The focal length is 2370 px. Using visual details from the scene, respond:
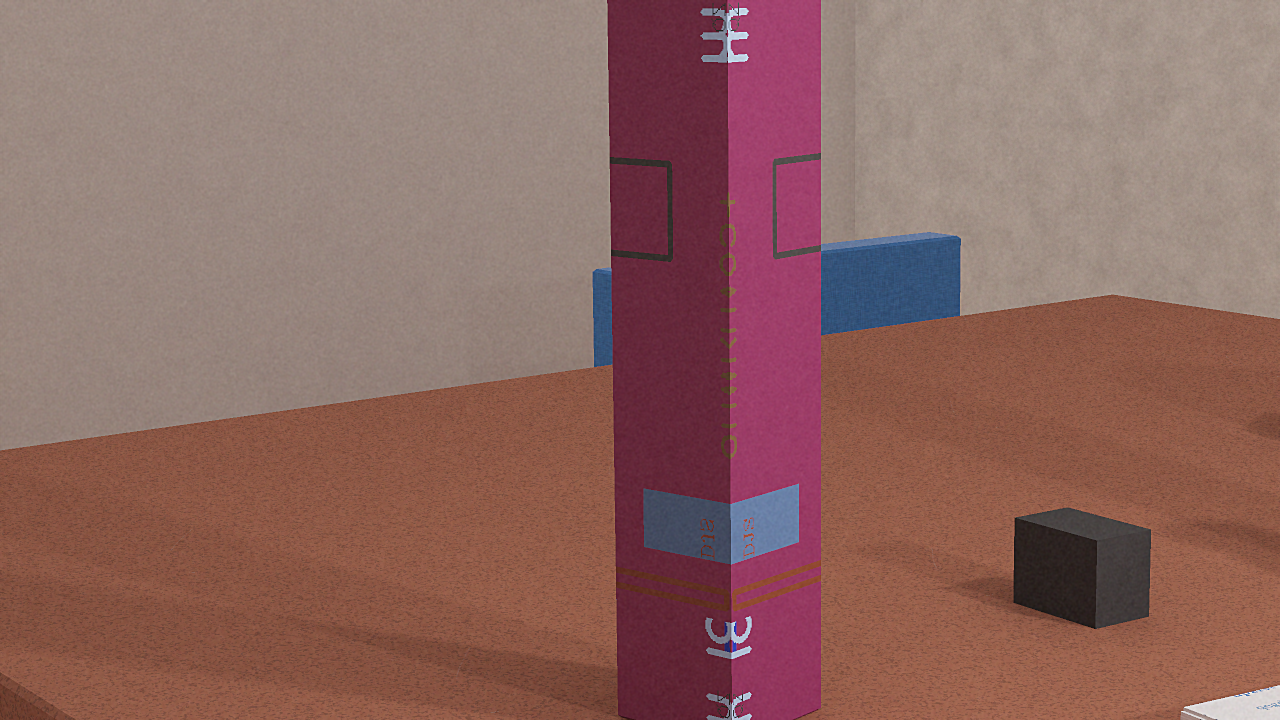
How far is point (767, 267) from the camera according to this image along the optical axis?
0.630 metres

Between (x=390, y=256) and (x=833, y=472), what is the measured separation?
3.190 metres

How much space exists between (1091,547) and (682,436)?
0.566 feet

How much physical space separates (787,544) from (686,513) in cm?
3.1

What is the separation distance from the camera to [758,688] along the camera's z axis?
646 millimetres

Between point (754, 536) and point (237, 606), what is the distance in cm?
22.2

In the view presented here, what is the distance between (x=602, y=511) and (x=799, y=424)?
0.269m

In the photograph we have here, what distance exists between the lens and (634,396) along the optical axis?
2.117 feet

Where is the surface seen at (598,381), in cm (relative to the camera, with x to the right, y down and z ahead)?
(-2.1, 1.1, 117.8)

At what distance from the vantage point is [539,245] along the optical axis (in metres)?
4.308

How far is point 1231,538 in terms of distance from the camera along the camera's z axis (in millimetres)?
855

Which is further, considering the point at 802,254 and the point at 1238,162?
the point at 1238,162

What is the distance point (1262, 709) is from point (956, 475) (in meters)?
0.334

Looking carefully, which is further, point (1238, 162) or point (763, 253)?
point (1238, 162)

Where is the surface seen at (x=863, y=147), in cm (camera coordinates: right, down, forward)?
(44.7, -42.5, 474.8)

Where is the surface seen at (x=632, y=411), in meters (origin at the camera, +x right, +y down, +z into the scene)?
(-0.002, 0.014, 0.646)

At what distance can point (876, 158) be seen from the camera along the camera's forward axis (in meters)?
4.723

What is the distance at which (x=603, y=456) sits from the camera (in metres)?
1.006

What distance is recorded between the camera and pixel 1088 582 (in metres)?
0.746

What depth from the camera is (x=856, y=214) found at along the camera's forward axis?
15.706 ft
